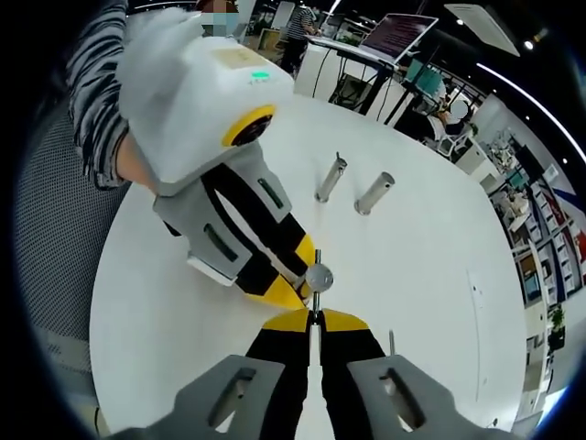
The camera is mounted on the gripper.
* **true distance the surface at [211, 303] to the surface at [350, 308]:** 134 mm.
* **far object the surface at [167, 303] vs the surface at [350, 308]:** The surface at [350, 308].
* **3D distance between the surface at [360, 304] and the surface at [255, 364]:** 158 mm.
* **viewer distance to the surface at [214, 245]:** 100 mm.
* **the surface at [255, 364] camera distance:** 52 mm.
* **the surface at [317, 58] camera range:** 1308 mm.
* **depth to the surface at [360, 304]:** 187 mm.
